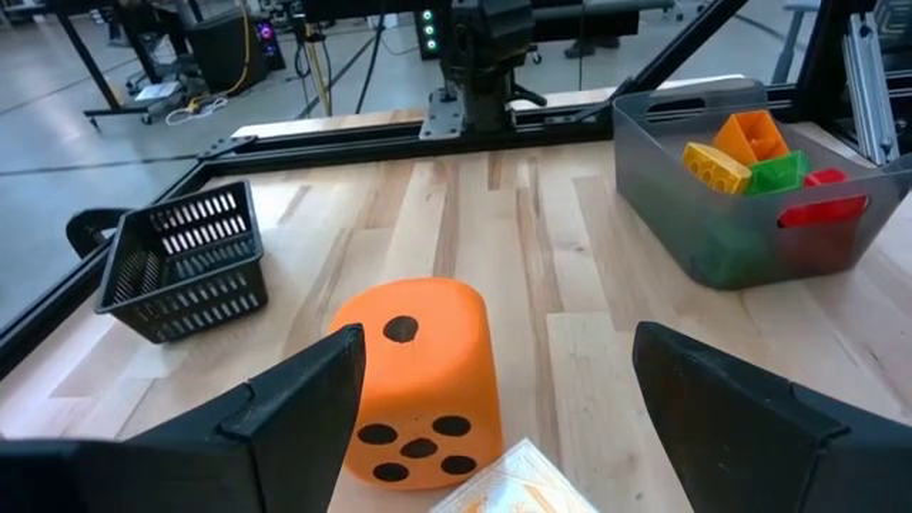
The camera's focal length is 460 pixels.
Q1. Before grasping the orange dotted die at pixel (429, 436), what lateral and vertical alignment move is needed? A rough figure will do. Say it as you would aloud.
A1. left twenty-four millimetres; down ninety millimetres

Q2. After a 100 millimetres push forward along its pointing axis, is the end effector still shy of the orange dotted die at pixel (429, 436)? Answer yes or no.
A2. no

